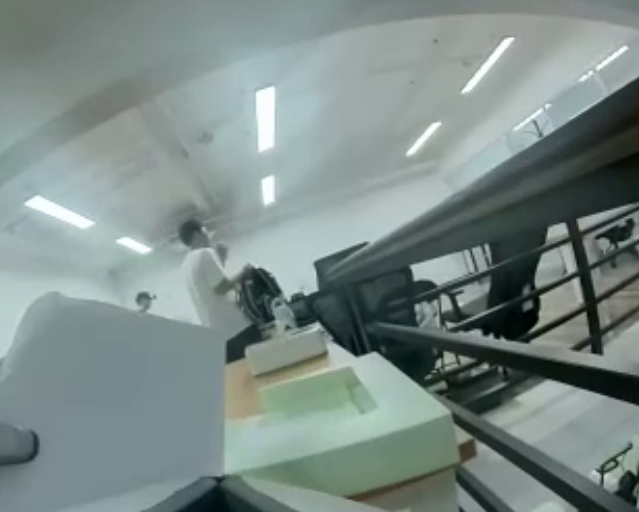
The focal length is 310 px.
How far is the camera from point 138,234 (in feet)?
14.634

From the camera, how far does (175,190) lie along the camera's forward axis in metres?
4.021

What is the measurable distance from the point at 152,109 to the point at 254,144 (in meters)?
1.494

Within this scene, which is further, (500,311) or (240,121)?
(240,121)

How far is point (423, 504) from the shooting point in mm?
272

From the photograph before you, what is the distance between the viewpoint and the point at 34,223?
9.509 feet

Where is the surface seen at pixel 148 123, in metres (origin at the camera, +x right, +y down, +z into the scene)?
(-1.618, -1.404, 2.821)

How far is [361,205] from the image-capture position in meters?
5.882

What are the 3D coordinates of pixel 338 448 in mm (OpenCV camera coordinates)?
(25, 178, 266)

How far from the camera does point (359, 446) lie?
268 millimetres

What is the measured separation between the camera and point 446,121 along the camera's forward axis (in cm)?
541.3

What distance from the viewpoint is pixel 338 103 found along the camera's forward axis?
401.6cm

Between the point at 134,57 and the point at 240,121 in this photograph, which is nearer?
the point at 134,57

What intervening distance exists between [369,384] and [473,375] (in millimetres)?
1330

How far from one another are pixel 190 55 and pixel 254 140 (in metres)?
2.732

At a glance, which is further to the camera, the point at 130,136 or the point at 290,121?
the point at 290,121

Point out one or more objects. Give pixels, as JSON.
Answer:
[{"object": "sheet", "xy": [121, 388]}, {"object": "green box", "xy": [352, 419]}]

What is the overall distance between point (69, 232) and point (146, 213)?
1.135m
